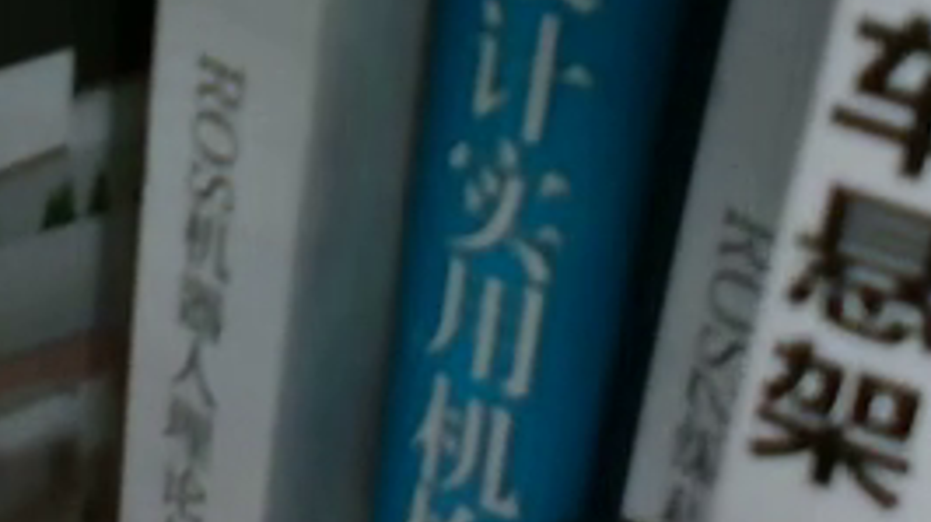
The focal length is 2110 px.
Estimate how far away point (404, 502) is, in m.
0.18
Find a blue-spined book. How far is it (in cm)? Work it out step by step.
Position in the image: (551, 201)
Opposite edges: (417, 177), (639, 211)
Apparent span = sqrt((639 - 417)**2 + (211 - 177)**2) = 225 px
Physical span ~ 1.8 cm
Depth = focal length * physical span / apparent span = 2110 * 1.8 / 225 = 16.9 cm
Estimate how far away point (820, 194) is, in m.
0.10
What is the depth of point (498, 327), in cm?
16.5
